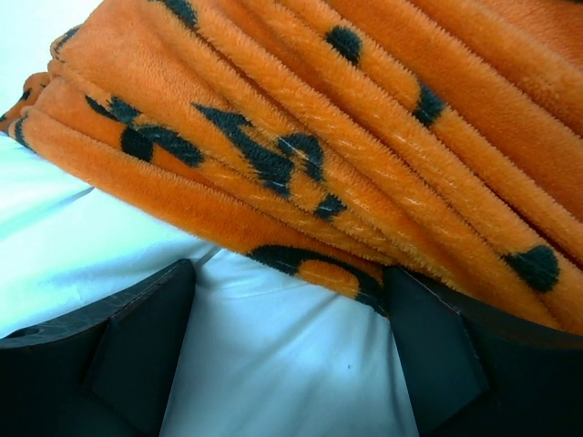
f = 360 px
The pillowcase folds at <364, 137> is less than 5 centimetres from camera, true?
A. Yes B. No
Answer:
B
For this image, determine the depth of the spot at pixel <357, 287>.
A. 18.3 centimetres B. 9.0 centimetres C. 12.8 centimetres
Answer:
C
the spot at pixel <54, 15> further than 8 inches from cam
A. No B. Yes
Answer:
B
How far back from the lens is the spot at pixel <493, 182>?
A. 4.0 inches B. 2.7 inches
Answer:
A
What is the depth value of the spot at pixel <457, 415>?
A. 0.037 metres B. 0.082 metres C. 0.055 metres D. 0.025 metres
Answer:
B
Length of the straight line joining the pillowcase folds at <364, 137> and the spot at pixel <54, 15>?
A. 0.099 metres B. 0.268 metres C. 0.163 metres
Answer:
B
